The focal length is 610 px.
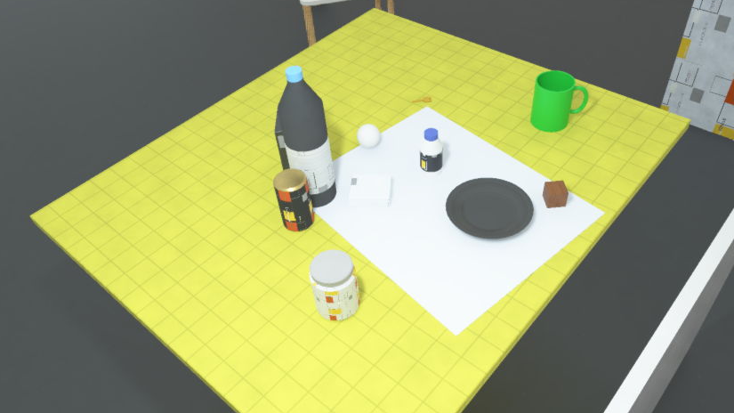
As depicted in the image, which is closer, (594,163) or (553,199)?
(553,199)

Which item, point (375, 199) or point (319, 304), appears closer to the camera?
point (319, 304)

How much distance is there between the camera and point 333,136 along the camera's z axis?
58.11 inches

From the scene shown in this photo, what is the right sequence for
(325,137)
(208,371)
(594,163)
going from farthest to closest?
(594,163), (325,137), (208,371)

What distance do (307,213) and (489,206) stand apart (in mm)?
376

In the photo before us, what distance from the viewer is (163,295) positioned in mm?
1170

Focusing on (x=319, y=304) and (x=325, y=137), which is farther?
(x=325, y=137)

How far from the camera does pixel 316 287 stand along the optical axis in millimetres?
1039

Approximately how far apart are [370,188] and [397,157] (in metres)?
0.144

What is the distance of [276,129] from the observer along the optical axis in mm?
1293

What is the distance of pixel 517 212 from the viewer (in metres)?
1.239

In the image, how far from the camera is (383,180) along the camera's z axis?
1.310 meters

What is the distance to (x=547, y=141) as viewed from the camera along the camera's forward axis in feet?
4.603

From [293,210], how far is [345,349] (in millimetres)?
305

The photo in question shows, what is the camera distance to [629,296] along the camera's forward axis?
2.025 m

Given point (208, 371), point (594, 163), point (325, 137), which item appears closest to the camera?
point (208, 371)

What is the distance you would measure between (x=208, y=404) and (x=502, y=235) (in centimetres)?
115.1

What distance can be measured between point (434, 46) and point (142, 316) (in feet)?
3.524

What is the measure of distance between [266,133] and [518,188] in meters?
0.624

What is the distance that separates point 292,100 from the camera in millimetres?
1132

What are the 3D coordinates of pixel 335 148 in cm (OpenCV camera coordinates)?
(-7.3, -13.8, 144.4)

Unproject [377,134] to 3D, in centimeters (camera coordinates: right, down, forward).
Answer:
(2.5, -16.5, 140.4)

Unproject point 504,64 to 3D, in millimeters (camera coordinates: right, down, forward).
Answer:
(372, -383, 1642)
